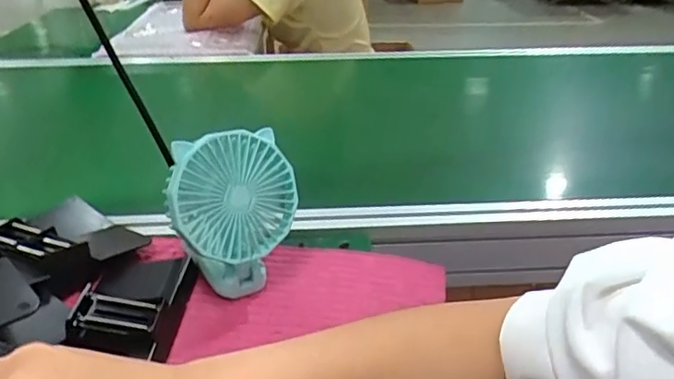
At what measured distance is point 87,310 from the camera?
408mm

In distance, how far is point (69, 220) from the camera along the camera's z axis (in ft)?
1.905

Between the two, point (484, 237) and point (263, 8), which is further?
point (263, 8)

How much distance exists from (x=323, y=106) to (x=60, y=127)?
545 millimetres

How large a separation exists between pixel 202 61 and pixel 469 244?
28.34 inches

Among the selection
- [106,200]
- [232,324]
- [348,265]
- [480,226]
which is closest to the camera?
[232,324]

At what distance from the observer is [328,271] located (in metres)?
0.492

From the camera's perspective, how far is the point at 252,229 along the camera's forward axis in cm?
44.9

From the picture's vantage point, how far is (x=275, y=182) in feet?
1.516

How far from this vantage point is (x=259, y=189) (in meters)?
0.453

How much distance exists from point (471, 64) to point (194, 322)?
86.9cm

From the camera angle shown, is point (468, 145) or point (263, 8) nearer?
point (263, 8)

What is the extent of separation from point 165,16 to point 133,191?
0.477 meters

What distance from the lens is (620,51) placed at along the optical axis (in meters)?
1.081

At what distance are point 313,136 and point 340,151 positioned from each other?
0.087 meters

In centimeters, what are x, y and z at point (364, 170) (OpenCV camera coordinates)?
(6.8, -4.7, 142.8)

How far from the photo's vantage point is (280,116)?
1.232 meters

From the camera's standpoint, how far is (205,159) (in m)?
0.425

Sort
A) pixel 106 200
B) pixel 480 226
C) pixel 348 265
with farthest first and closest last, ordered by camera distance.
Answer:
pixel 106 200 > pixel 480 226 > pixel 348 265

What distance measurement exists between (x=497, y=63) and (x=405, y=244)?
2.130 feet

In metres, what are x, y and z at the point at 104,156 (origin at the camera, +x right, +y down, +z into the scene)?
(-0.502, -0.071, 1.245)

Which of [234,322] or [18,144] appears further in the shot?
[18,144]

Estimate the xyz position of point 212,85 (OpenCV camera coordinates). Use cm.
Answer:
(-25.1, -21.0, 116.4)
